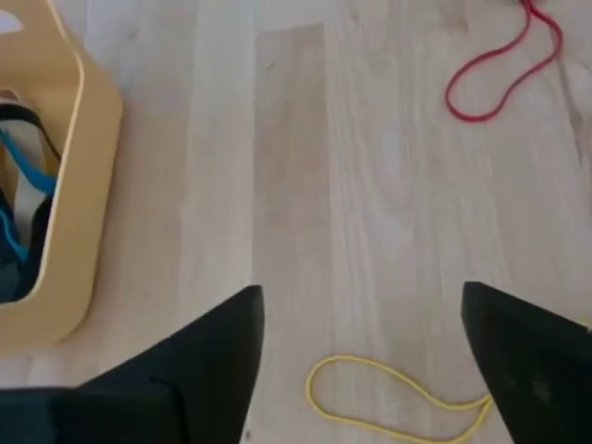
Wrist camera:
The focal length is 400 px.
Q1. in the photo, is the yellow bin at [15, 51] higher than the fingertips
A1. yes

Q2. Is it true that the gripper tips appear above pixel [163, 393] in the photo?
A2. yes

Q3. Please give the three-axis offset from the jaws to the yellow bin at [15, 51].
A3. left by 21.0 centimeters, up by 7.5 centimeters and forward by 18.1 centimeters

